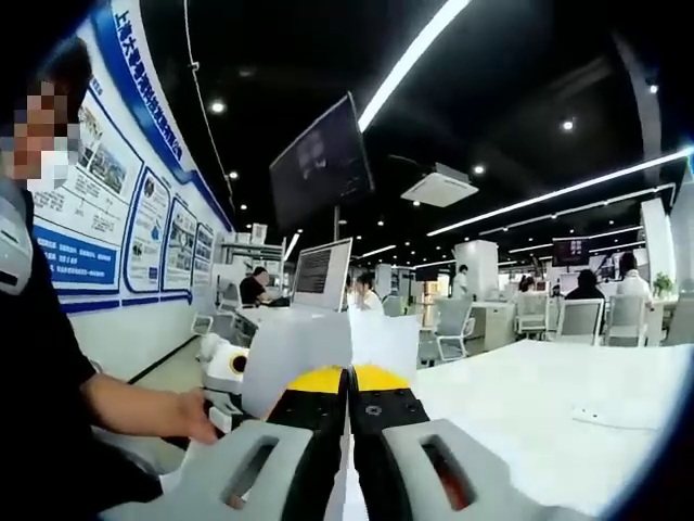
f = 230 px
What distance separates pixel x=419, y=241 from the camera, in m?
5.1

Depth comparison between pixel x=359, y=234 and pixel x=363, y=113: which is farther?
pixel x=359, y=234

Could you figure out which of pixel x=426, y=226 and pixel x=335, y=96 is farther away?
pixel x=426, y=226

What distance is pixel x=454, y=220 from the camera at, in m?
4.7

Pixel x=359, y=234 to pixel x=335, y=96, how far, in m?
3.6

